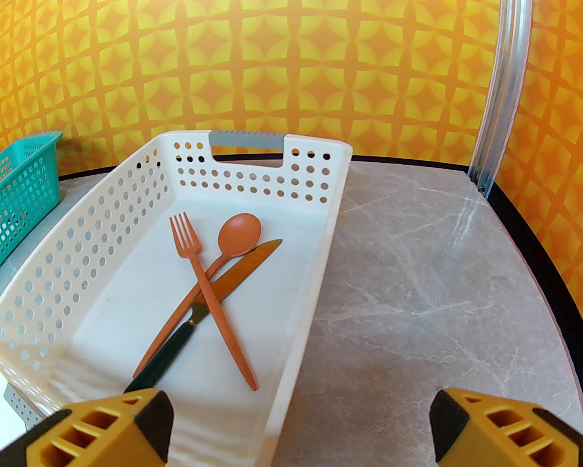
To place the white tray at pixel (339, 183) at the fork at pixel (223, 319), the robot would have to move it horizontally to the left in the image.
Toward the white tray at pixel (339, 183), the fork at pixel (223, 319) must move in the image in this vertical direction: up.
